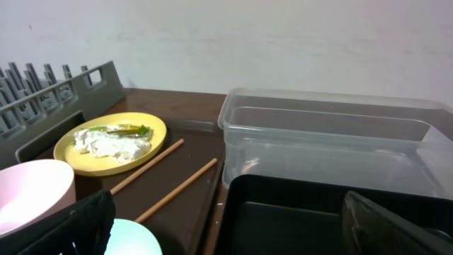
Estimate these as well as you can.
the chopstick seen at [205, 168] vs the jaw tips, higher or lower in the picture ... higher
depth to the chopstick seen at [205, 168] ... 36.1 cm
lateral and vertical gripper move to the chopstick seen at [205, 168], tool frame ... left by 3.1 cm / down by 13.9 cm
